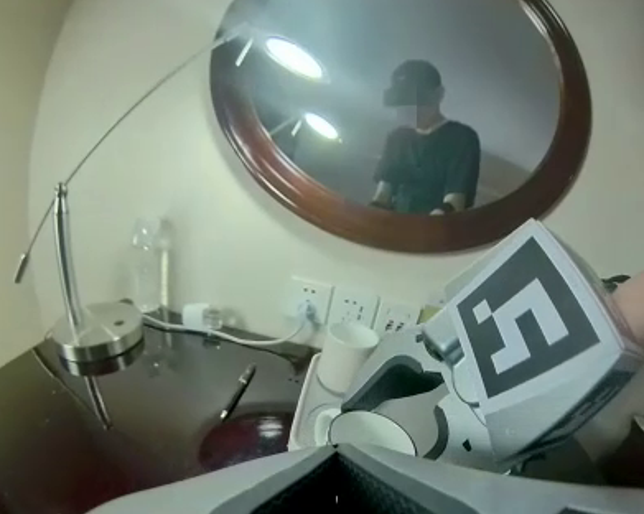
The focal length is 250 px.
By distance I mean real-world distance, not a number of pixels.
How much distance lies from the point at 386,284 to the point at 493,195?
0.914 feet

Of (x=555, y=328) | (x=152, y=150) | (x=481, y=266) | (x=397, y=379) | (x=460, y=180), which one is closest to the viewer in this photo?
(x=555, y=328)

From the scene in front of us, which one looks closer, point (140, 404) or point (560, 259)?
point (560, 259)

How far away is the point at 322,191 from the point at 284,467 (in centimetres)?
44.8

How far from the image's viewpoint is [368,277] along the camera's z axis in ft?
1.641

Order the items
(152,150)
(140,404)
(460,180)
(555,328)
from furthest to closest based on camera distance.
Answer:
1. (152,150)
2. (460,180)
3. (140,404)
4. (555,328)

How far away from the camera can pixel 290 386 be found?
0.376m

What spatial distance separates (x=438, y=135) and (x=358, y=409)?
0.482 m

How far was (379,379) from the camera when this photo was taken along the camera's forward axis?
0.178 m

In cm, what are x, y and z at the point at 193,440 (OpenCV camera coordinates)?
(-16.5, 21.5, 23.4)

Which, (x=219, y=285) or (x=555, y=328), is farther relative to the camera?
(x=219, y=285)

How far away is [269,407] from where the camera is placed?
31.7 centimetres

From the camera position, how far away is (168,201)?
0.536 m

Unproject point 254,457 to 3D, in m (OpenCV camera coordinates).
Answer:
(-0.086, 0.232, 0.230)

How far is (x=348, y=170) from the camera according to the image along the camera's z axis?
0.470 m

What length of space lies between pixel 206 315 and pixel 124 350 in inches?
6.85

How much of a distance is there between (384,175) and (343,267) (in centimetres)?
19.3

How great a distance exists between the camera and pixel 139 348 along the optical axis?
38.9 cm

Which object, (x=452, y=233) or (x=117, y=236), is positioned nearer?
(x=452, y=233)

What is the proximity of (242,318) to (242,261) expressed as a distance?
13.2 centimetres

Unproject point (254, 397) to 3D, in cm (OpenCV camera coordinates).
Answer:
(-10.7, 21.0, 33.2)

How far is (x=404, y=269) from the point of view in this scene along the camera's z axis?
488 mm

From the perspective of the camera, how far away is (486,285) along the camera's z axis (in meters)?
0.101
